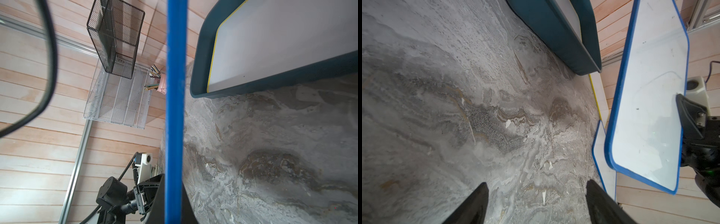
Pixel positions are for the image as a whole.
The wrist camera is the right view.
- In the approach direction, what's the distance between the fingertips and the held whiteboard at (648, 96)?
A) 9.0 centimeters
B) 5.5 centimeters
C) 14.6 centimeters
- A
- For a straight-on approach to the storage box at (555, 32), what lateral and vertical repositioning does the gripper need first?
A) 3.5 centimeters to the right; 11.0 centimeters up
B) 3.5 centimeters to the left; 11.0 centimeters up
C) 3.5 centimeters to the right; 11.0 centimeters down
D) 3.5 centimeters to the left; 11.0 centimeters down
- A
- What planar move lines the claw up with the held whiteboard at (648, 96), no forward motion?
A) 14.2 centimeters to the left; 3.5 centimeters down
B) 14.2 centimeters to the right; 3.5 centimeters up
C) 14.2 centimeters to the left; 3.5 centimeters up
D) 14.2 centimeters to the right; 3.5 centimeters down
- B
